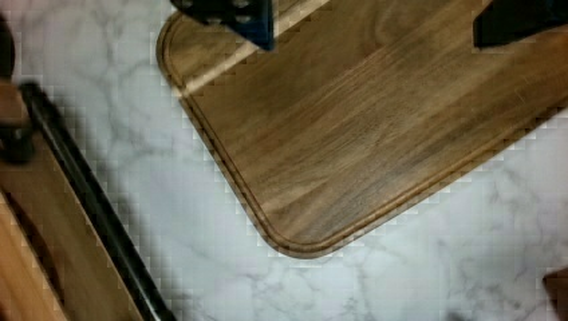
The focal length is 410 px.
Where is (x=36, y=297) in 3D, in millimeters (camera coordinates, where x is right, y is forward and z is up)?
(-193, 315, -108)

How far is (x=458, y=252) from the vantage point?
0.413m

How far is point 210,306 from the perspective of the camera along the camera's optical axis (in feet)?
1.418

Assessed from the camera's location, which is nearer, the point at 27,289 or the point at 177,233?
the point at 27,289

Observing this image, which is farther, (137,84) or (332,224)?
(137,84)

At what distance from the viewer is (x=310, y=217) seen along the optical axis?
416 mm

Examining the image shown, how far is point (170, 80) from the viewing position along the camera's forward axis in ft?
1.496

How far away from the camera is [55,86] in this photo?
0.483 meters

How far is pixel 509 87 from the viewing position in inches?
16.09

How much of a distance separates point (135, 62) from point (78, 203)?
0.169 m

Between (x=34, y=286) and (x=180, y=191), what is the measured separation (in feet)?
0.542

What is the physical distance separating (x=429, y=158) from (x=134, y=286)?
0.297 m

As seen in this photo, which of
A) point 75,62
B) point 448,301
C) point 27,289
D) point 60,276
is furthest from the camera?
point 75,62

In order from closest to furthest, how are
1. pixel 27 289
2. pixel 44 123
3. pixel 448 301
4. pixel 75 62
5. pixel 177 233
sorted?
pixel 27 289 → pixel 44 123 → pixel 448 301 → pixel 177 233 → pixel 75 62

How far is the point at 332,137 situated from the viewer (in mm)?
422

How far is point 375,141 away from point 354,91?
5.6 cm

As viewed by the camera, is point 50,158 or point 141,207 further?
point 141,207

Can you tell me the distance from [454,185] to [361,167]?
9.6cm

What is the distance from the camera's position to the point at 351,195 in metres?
0.415

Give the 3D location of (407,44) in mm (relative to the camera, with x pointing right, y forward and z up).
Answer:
(120, 423, 114)

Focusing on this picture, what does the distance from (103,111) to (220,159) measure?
15.3 cm

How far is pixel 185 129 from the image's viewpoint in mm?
456

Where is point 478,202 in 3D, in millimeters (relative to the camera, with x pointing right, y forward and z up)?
(188, 414, -47)
